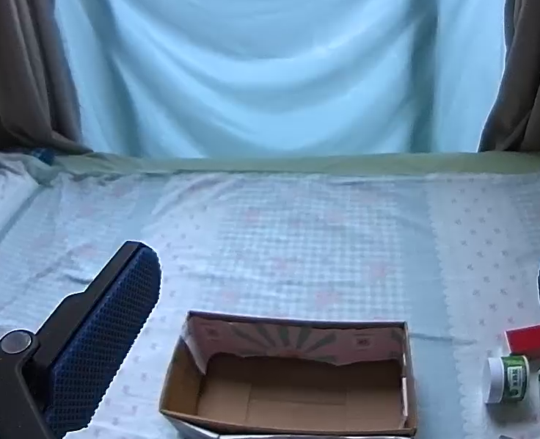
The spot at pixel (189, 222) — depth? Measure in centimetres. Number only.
102.3

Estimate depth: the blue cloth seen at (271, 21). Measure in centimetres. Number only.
113.0

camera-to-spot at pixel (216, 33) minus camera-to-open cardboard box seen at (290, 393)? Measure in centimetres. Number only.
50.8

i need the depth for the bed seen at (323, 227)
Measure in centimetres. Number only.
96.1

